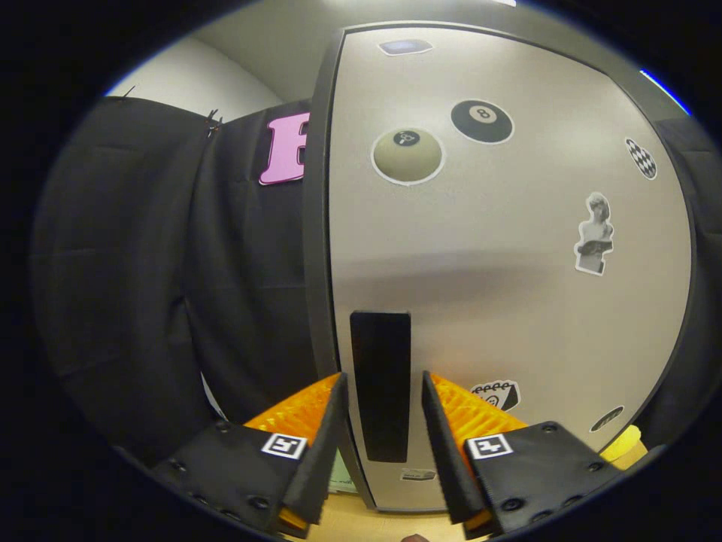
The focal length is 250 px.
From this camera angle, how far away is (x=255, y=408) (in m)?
0.787

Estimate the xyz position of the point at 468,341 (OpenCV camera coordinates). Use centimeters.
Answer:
(6.6, 4.9, 13.2)

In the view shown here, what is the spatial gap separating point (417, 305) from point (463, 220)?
0.062 meters

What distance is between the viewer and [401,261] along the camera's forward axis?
0.137 meters

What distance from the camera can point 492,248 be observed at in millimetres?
125

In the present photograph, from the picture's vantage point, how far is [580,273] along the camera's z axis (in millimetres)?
110

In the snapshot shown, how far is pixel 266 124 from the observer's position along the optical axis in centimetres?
75.7

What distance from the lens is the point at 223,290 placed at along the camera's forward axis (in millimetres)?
744

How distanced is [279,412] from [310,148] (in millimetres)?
173

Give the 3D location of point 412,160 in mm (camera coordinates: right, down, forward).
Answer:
(30, -76, 130)

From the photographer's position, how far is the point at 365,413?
134mm

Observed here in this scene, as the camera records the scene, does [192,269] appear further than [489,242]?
Yes

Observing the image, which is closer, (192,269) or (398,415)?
(398,415)

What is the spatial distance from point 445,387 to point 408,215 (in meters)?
0.112

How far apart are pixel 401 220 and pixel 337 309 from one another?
0.072 m

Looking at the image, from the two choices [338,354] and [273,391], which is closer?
[338,354]

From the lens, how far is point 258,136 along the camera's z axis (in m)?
0.752

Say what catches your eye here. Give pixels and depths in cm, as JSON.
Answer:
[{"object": "black vertical handle", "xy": [380, 377], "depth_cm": 13.2}]
